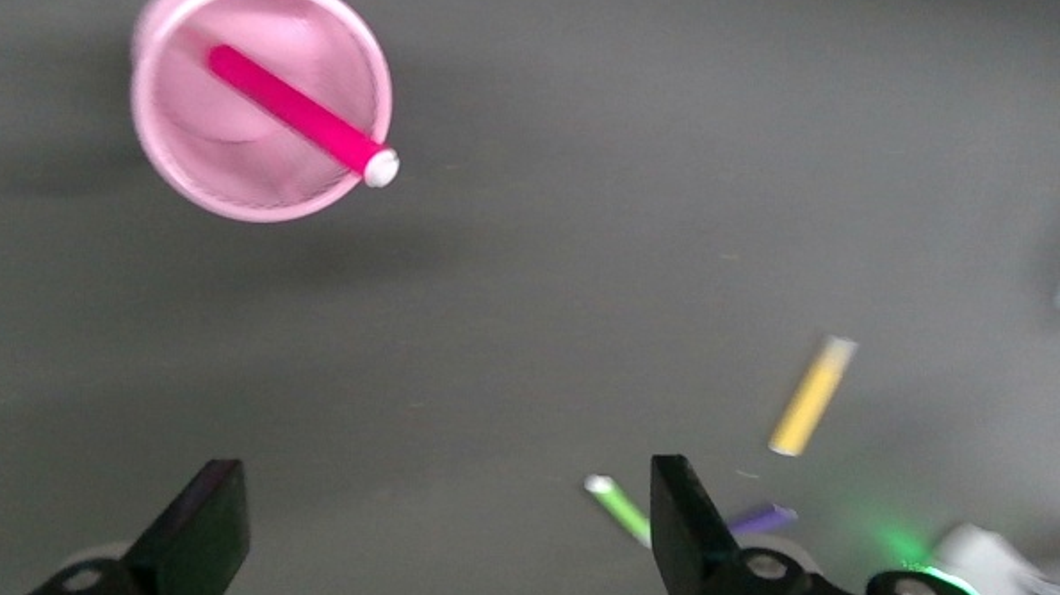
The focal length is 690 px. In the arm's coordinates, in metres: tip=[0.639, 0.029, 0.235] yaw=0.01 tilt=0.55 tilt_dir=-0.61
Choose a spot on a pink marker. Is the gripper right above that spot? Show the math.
Pink marker: at (373, 161)
Spot straight below the gripper: (268, 202)
Gap right in the picture ≈ 0.021 m
Gap up in the picture ≈ 0.053 m
Picture right, in the arm's axes = (cos(yaw), sin(yaw)) = (cos(0.01), sin(0.01)) = (1.000, 0.010)
Picture up, in the arm's axes = (-sin(yaw), cos(yaw)) = (-0.010, 1.000)
Move = gap right × picture right + gap up × picture up = 0.021 × (1.000, 0.010) + 0.053 × (-0.010, 1.000) = (0.020, 0.053) m
Goal = tip + move = (0.639, 0.029) + (0.020, 0.053) = (0.659, 0.082) m
Distance to move = √(0.020² + 0.053²) = 0.057 m
Lined up (within 0.02 m)? 0.057 ≥ 0.02, so no
